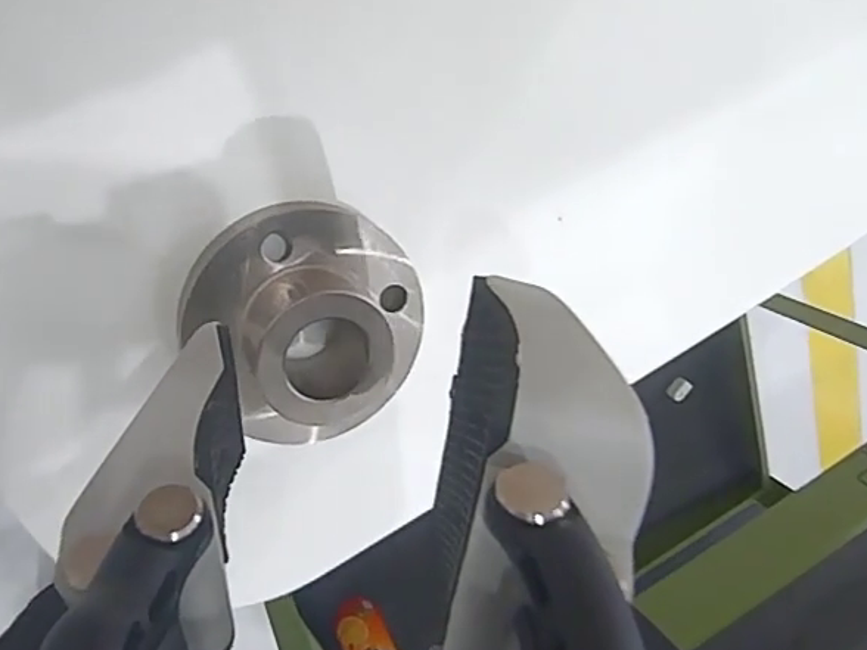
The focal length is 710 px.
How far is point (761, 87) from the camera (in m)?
0.181
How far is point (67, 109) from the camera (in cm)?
13.8
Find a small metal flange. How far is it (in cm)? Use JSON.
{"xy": [316, 295], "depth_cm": 13.8}
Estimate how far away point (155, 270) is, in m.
0.155
